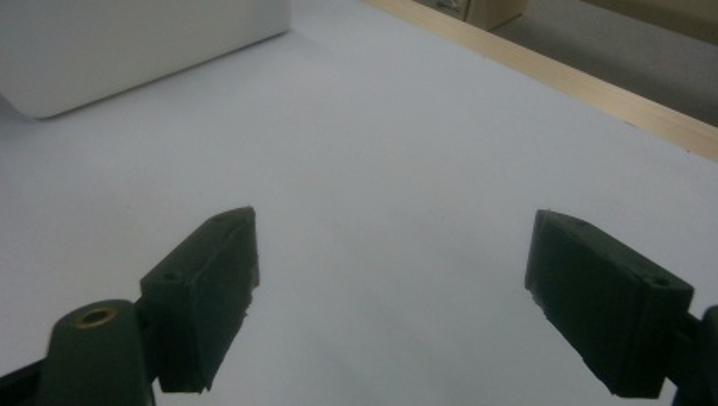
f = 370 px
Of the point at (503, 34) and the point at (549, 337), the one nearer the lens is the point at (549, 337).
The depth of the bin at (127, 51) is 0.305 m.
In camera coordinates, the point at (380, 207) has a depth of 0.253 m.
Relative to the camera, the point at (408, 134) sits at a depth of 0.303 m.
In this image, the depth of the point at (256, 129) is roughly 0.301 m.
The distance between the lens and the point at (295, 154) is 0.283 m.
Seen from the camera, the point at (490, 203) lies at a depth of 0.258 m.
